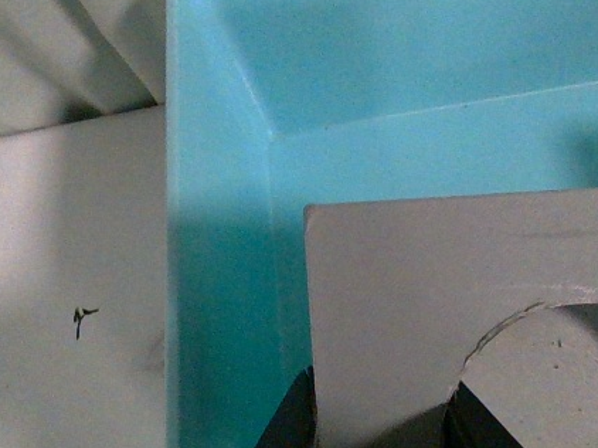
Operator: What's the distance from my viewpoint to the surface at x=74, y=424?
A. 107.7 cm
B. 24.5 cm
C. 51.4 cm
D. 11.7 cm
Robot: B.
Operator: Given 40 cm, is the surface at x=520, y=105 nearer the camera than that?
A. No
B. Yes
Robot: B.
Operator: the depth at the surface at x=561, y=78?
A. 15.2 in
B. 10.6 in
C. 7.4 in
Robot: B.
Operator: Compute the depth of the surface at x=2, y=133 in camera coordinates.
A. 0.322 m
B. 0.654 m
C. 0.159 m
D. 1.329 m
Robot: A.
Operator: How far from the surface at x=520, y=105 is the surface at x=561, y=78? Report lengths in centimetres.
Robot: 2.2 cm
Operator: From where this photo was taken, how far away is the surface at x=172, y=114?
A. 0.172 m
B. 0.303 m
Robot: A.
